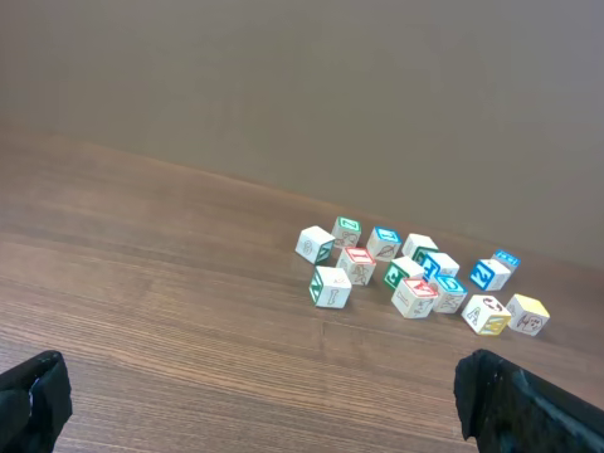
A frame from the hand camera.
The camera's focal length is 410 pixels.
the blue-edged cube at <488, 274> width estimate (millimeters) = 39
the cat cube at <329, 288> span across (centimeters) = 4
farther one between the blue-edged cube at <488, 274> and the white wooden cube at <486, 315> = blue-edged cube
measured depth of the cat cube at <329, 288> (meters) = 0.39
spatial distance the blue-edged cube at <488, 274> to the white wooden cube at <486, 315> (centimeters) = 10
